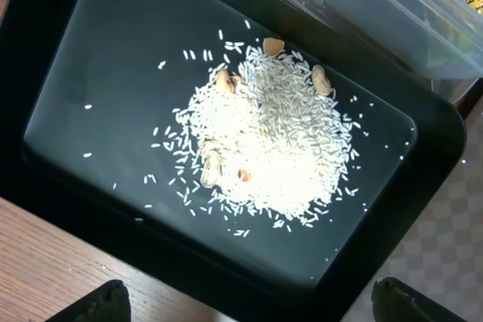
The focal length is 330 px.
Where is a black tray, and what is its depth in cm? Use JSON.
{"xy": [274, 277], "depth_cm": 25.5}
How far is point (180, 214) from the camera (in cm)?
24.5
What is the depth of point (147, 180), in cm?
24.0
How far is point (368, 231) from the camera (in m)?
0.237
